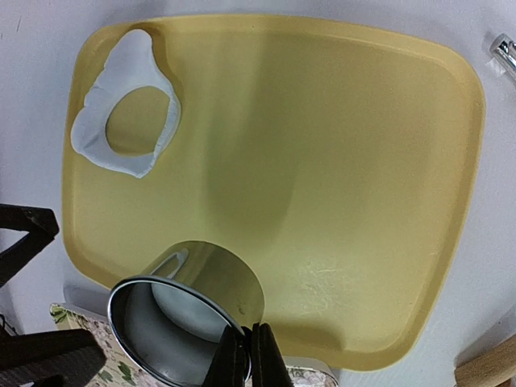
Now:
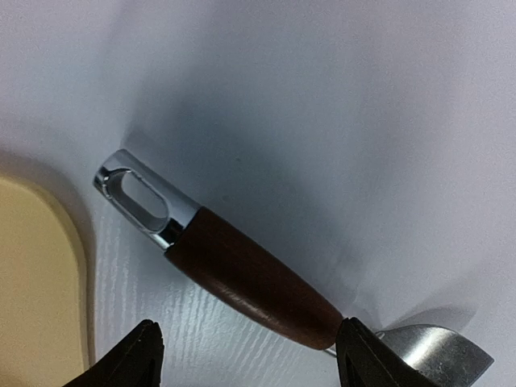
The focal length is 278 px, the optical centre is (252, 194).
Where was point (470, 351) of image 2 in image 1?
out of view
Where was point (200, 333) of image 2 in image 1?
out of view
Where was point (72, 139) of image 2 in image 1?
[453, 32]
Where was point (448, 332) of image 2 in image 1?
out of view
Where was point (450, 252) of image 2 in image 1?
out of view
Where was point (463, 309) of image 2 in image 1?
out of view
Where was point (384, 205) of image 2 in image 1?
out of view
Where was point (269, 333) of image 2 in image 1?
out of view
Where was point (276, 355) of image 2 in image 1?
out of view
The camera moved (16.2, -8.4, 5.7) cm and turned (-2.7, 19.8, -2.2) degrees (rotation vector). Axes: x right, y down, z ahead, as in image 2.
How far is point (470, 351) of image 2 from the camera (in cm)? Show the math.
Same point in image 1: out of view, so can't triangulate
Depth ≈ 10.8 cm
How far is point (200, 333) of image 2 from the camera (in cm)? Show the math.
Same point in image 1: out of view, so can't triangulate
Depth ≈ 12.2 cm
